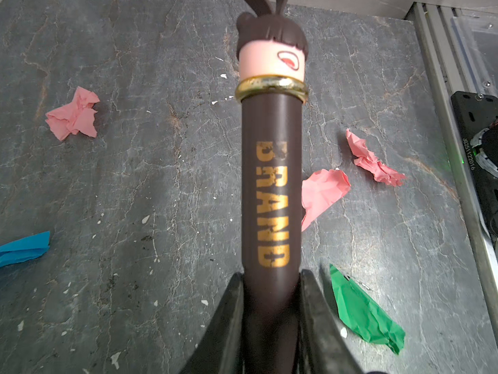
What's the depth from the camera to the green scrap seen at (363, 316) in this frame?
8.3 inches
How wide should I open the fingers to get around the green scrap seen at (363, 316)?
1.3 inches
